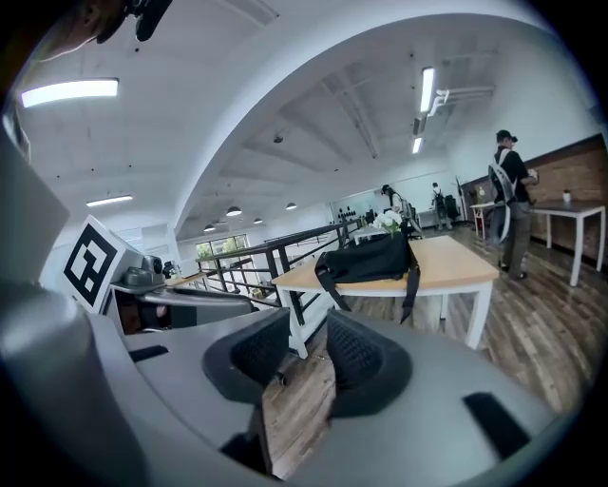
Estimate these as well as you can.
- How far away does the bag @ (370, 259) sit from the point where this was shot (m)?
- 0.61 m
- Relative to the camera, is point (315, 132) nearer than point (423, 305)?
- No
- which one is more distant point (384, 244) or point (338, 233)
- Point (338, 233)
